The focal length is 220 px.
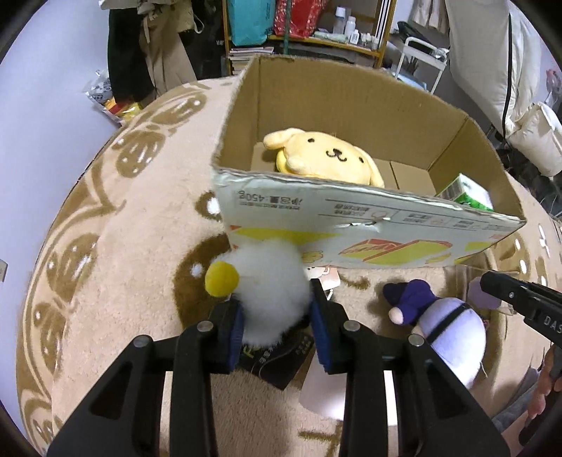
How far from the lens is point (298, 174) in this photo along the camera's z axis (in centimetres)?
17.4

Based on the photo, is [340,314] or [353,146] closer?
[340,314]

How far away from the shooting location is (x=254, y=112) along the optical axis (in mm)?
180

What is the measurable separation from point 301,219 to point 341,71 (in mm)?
149

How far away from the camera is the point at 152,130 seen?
0.275m

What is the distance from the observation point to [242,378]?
0.453 ft

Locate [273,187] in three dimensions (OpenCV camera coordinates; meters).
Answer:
(-0.001, -0.015, 0.079)

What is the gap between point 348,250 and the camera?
0.447 ft

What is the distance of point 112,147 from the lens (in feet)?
0.852

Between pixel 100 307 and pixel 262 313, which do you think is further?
pixel 100 307

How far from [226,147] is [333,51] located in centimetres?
102.5

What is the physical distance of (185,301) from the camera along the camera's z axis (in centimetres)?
16.0

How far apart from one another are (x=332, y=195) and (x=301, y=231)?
37 millimetres

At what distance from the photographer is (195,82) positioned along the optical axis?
1.281 ft

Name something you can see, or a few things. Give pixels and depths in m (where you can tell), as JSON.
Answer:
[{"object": "cardboard box", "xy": [368, 224], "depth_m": 0.101}, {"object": "green tissue pack", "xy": [464, 191]}, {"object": "white fluffy plush", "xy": [270, 277], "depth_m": 0.101}, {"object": "pale block", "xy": [327, 390], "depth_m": 0.103}, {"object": "yellow dog plush", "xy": [323, 154], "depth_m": 0.170}, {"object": "black packet", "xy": [274, 354], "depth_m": 0.132}]

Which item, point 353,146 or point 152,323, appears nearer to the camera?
point 152,323

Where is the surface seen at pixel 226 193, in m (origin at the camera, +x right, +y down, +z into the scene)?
(-0.020, -0.014, 0.085)

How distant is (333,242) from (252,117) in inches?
5.10
